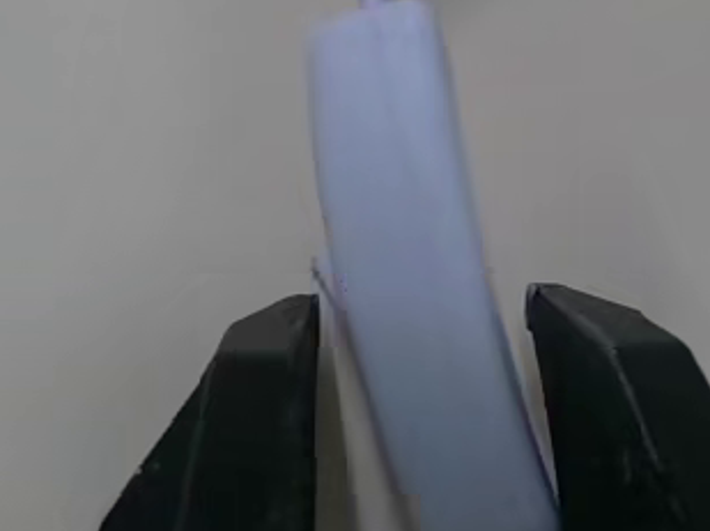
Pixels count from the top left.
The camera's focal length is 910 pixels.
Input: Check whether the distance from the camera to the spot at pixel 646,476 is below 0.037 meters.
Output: No
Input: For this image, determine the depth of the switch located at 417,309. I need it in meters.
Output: 0.087 meters
